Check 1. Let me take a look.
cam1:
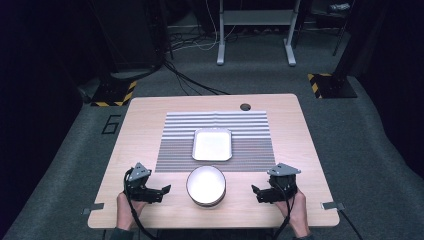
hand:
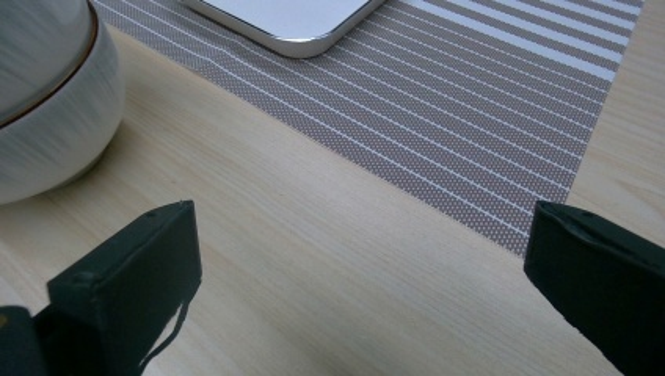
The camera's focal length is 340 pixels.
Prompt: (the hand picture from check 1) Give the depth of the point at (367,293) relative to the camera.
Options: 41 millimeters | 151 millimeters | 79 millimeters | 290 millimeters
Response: 151 millimeters

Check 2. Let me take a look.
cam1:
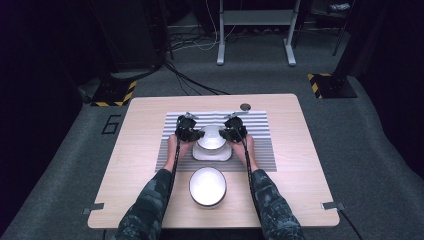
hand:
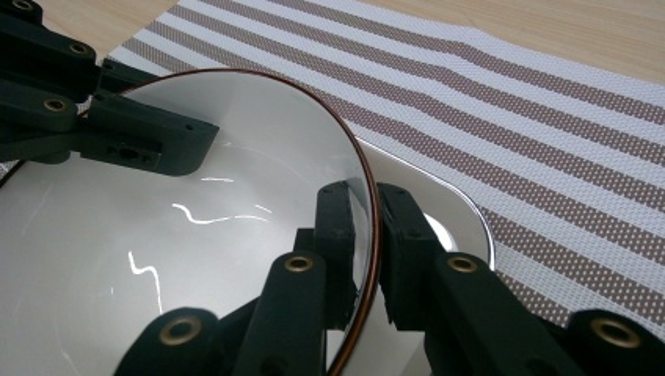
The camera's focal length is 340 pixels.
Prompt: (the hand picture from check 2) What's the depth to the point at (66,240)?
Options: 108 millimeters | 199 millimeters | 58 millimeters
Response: 108 millimeters

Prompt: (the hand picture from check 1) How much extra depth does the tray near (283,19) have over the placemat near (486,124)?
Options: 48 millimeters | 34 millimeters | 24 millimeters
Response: 48 millimeters

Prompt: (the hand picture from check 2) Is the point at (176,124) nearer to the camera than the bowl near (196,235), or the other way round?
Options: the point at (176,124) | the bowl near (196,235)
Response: the point at (176,124)

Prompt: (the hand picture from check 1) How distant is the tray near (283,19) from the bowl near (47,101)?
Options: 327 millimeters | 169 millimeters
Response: 169 millimeters

